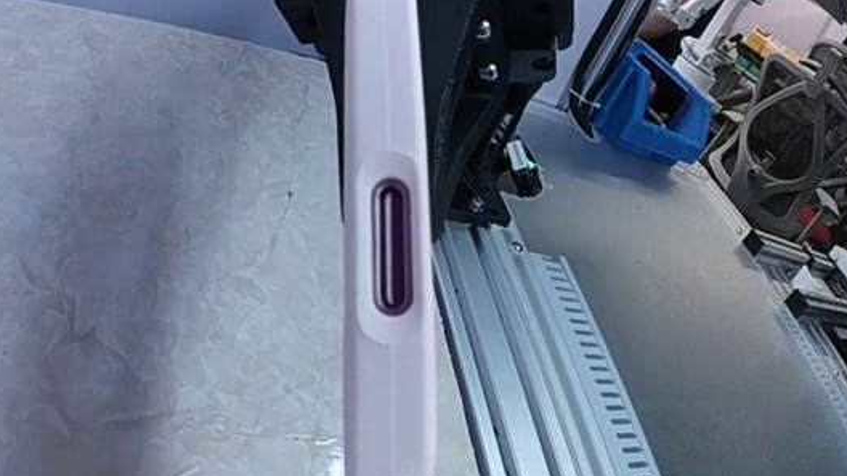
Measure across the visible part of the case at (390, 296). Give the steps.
Real span ~ 1.1 cm
Edge pixels: (345, 296), (433, 296)
Apparent span = 433 - 345 = 88 px
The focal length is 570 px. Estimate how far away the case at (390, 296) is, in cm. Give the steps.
Distance from the camera = focal length * real span / apparent span = 570 * 1.1 / 88 = 7.1 cm
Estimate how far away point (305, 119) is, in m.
0.480
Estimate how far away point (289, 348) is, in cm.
29.4
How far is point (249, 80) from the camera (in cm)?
49.8
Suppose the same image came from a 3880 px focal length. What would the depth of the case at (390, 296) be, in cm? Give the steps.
Distance from the camera = focal length * real span / apparent span = 3880 * 1.1 / 88 = 48.5 cm
